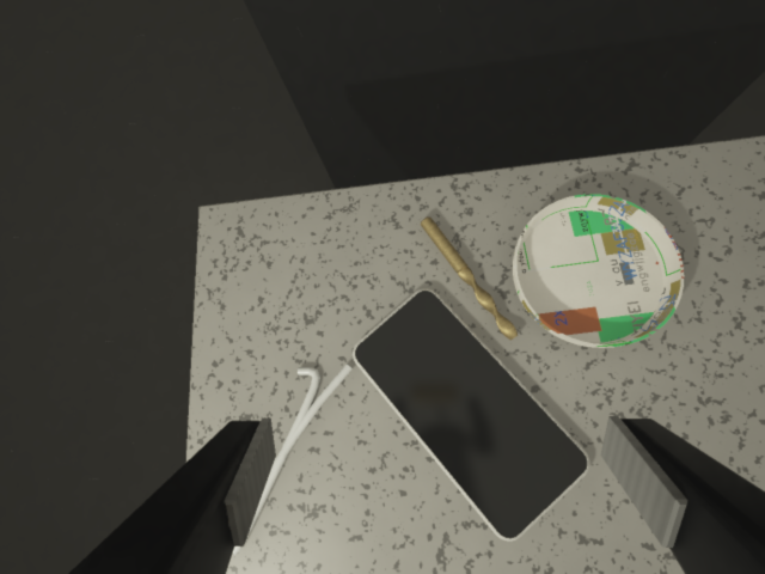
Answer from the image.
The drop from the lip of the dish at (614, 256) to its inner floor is 1.6 cm.
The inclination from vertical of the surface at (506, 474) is 90 deg.
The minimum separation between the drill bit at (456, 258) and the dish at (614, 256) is 1.3 cm.
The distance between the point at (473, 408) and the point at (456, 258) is 10.4 cm.
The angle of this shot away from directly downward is 16 deg.
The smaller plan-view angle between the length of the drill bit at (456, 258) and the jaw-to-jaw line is 57 deg.
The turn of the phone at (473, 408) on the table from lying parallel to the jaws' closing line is 50 deg.
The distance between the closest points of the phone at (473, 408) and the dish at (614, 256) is 3.6 cm.
